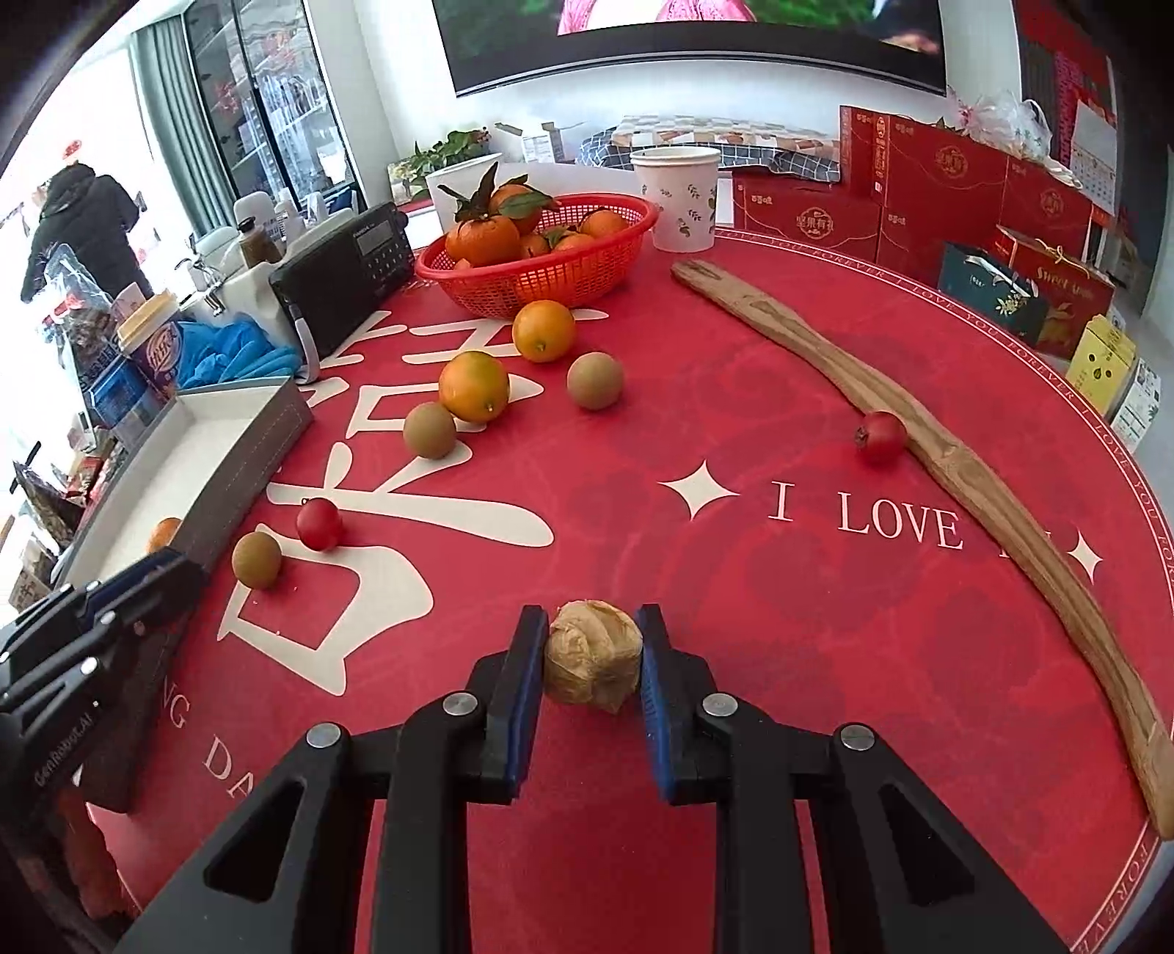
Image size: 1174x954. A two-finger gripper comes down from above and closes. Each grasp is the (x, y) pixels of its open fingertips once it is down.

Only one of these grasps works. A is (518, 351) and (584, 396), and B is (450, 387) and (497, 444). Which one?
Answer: B

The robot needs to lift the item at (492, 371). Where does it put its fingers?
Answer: [[383, 451], [539, 379]]

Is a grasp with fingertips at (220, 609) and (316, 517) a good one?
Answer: No

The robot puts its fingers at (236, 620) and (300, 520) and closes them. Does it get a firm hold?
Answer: Yes

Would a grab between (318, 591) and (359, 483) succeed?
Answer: Yes

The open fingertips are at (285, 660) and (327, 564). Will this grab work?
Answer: No

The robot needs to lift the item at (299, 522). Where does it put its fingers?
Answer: [[296, 569], [362, 499]]

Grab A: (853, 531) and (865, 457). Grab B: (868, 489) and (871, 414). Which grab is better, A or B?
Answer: B

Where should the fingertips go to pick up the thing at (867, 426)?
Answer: [[829, 432], [921, 470]]

